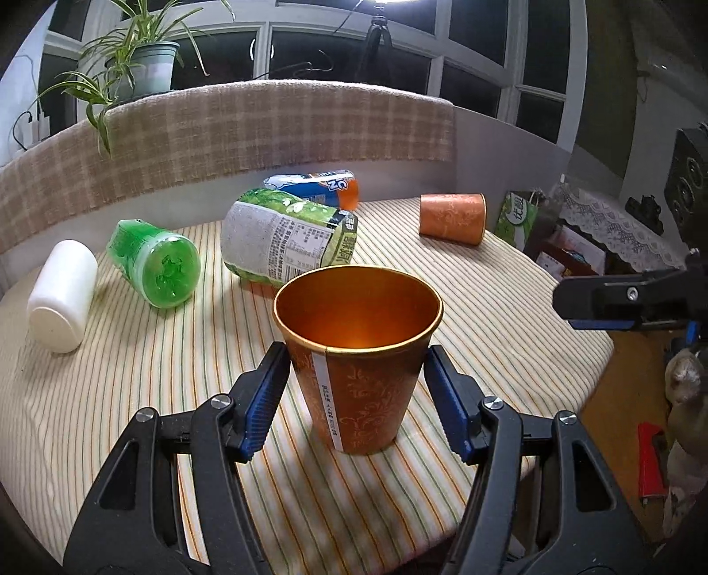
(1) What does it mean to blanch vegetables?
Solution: Boil them briefly, then cool them quickly.
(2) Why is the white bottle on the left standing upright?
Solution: It isn't upright; the white bottle is lying on its side.
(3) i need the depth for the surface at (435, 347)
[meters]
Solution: 0.109 m
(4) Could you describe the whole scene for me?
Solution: A black gripper is reaching around a coppery paper-like cup on a table with a striped cover. Several other containers lie on their sides behind it, including a white bottle and a green one. Further back there is a checked cloth along a curved ledge, a leafy plant and dark windows.
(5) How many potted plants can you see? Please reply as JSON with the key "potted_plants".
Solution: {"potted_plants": 1}
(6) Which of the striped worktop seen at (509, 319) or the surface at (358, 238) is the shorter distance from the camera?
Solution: The striped worktop seen at (509, 319)
